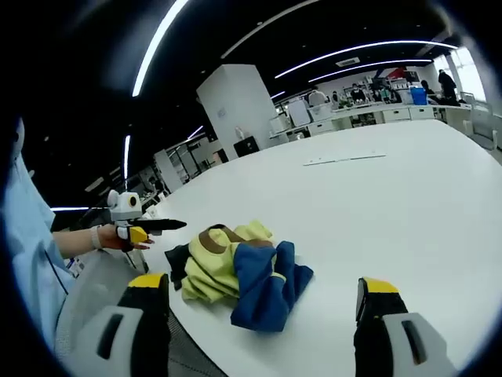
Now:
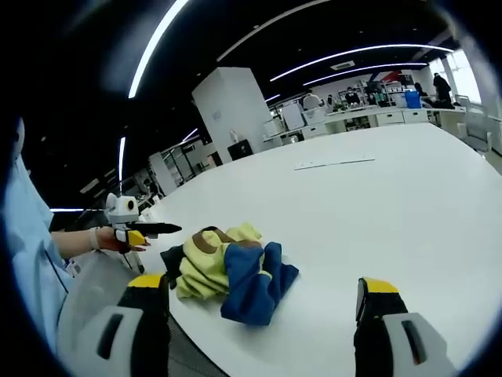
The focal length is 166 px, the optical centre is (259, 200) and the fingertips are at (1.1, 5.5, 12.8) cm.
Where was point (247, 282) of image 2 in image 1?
[260, 285]
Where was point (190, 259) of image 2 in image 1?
[196, 259]
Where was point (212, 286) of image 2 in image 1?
[220, 288]
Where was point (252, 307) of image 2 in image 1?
[265, 313]
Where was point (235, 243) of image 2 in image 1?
[245, 243]
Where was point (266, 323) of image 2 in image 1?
[279, 329]
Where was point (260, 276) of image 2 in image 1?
[273, 279]
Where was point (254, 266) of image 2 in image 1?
[266, 268]
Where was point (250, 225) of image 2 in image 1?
[260, 223]
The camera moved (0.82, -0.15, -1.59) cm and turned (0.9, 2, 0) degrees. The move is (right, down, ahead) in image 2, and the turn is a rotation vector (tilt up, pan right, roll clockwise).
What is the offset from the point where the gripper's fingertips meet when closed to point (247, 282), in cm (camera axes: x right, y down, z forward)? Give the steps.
In image 1: (260, 285)
Lens distortion: small
Corrected for the turn = (260, 285) rotated by (-0.9, -2, 0) degrees = (254, 288)
Shift in x = 254 − 247 = 7 px, too small to triangulate
Estimated depth ≈ 16.0 cm
Right of the camera ≈ -1.4 cm
Down from the camera ≈ 8.7 cm
Offset = (right, down, depth) − fingertips = (-1.4, 8.7, 16.0) − (1.1, 5.5, 12.8) = (-2.5, 3.2, 3.2) cm
Would closing now pinch that exact spot? no
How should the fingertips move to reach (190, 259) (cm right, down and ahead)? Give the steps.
In image 1: (196, 259)
Lens distortion: too large to triangulate
Estimated depth ≈ 23.4 cm
Right of the camera ≈ -10.9 cm
Down from the camera ≈ 9.3 cm
Offset = (right, down, depth) − fingertips = (-10.9, 9.3, 23.4) − (1.1, 5.5, 12.8) = (-12.0, 3.8, 10.6) cm
Would closing now pinch that exact spot? no
